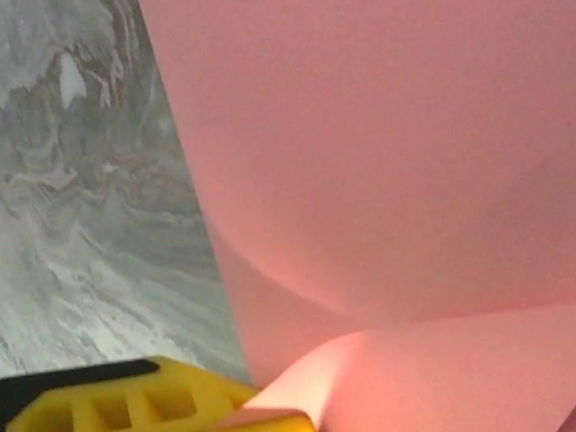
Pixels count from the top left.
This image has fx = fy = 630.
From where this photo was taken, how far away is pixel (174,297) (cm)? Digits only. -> 17.8
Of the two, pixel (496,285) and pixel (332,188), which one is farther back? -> pixel (332,188)
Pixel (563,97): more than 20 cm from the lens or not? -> no
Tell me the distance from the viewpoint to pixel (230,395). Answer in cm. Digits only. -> 13.4
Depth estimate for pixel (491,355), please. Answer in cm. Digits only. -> 10.2
